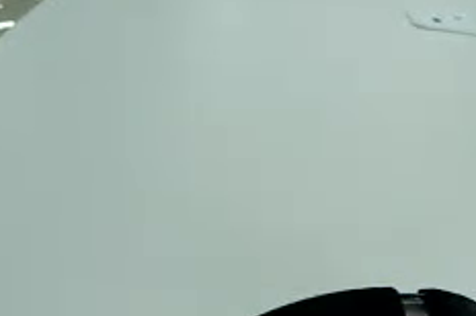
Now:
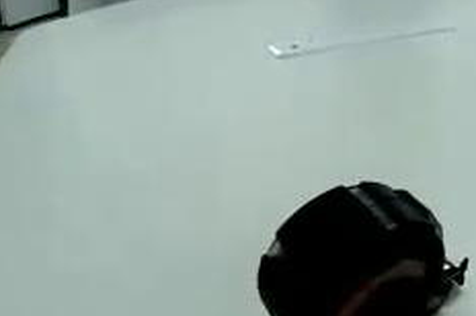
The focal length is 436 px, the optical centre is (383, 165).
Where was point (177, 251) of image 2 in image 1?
[178, 228]
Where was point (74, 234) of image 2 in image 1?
[80, 156]
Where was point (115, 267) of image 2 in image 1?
[100, 218]
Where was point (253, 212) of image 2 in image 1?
[297, 213]
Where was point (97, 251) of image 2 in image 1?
[91, 188]
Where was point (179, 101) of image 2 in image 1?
[279, 38]
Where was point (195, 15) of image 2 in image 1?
out of view
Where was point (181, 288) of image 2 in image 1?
[157, 282]
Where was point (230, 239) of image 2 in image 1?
[250, 239]
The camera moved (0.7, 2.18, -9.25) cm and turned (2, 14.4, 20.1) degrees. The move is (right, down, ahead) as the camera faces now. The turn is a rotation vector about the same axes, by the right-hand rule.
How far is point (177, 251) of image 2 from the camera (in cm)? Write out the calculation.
Match in image 1: (178, 228)
Lens distortion: too large to triangulate
Depth ≈ 25.6 cm
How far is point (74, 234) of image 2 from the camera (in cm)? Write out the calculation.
Match in image 1: (80, 156)
Lens distortion: too large to triangulate
Depth ≈ 25.5 cm
